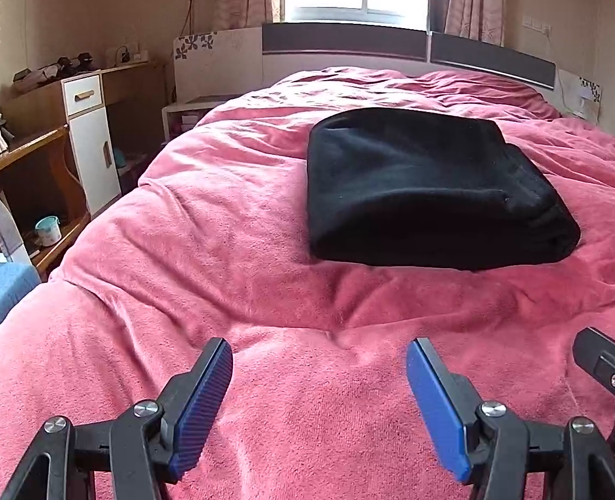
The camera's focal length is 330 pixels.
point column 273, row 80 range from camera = 176.5 cm.
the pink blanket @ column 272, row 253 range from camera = 29.2 cm.
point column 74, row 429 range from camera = 6.3 cm.
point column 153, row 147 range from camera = 194.9 cm.
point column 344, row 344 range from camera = 22.1 cm.
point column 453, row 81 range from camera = 134.7 cm.
